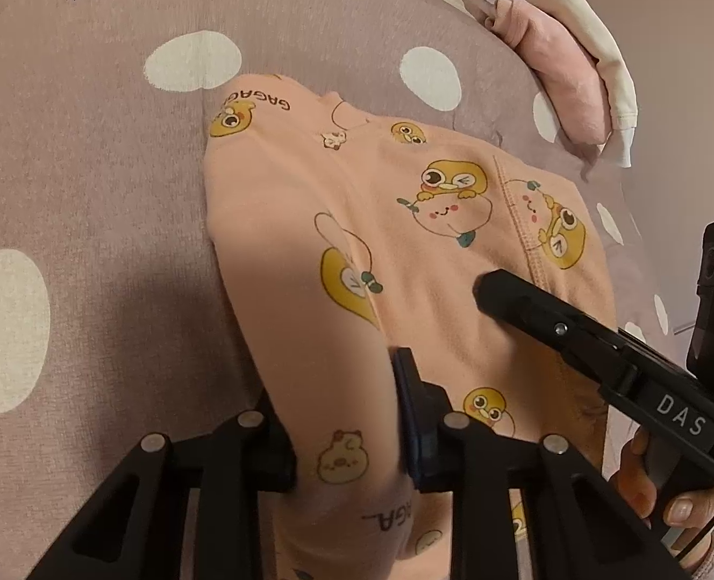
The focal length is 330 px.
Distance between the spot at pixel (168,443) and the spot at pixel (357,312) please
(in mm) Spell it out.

Sixty-four millimetres.

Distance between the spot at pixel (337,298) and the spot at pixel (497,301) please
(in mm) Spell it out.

Sixty-six millimetres.

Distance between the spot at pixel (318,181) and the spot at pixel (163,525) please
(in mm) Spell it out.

One hundred sixteen millimetres.

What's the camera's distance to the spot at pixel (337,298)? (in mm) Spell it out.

Ninety-one millimetres.

